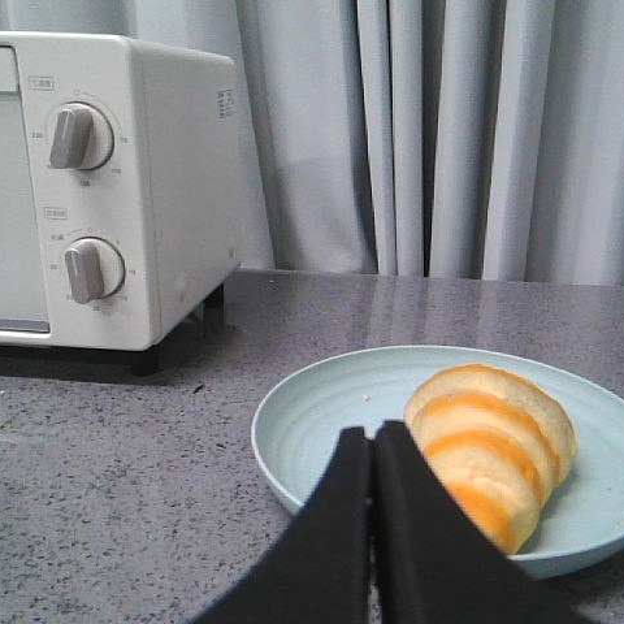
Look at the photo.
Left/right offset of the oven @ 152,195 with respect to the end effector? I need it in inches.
5.0 left
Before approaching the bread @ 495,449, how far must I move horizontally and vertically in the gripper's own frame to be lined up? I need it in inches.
2.0 right, then 3.3 down
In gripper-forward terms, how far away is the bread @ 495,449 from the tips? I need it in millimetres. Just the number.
131
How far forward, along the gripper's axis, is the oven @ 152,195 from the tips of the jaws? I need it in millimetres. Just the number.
275
